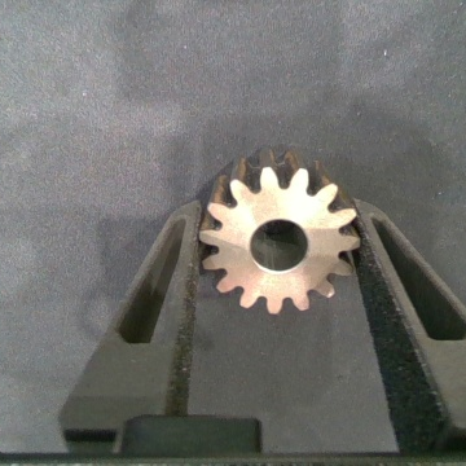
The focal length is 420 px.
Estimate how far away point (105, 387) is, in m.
0.067
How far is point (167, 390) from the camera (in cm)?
6.6
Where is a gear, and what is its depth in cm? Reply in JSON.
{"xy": [268, 245], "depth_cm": 12.2}
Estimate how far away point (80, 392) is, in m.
0.066
